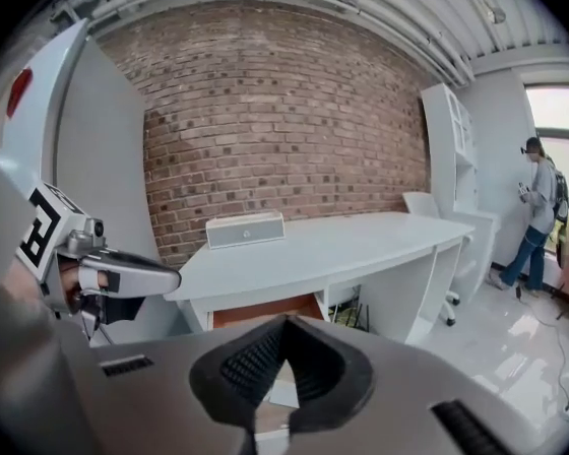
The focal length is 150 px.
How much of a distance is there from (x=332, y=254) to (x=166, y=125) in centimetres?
100.1

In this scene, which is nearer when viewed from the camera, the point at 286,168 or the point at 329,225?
the point at 329,225

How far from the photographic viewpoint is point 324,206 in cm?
92.5

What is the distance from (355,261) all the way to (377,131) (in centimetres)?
112.4

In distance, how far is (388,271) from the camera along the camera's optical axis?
704mm

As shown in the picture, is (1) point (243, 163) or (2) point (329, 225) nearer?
(2) point (329, 225)

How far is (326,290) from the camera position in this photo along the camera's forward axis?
0.358 metres

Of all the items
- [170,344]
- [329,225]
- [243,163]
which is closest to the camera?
[170,344]

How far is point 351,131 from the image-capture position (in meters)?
0.879

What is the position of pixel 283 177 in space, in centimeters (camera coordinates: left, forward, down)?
(0.4, 83.3, -27.8)

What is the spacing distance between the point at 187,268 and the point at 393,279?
35.35 inches

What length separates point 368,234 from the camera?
0.509 m

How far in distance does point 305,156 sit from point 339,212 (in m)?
0.408

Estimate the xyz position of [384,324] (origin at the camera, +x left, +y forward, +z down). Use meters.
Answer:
(-0.606, 0.718, 0.578)

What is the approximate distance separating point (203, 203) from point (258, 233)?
1.509ft

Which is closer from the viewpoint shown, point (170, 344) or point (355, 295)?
point (170, 344)

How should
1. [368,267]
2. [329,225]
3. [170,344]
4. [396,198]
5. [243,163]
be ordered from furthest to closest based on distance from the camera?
[396,198] > [243,163] > [329,225] > [368,267] > [170,344]

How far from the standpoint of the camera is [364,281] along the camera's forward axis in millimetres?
894

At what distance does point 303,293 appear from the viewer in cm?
34.1

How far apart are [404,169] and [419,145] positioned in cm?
36.1

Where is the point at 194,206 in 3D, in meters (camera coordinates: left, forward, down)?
(0.471, 0.745, -0.115)

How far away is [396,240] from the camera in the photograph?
41.8cm

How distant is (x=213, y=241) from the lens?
45.5cm
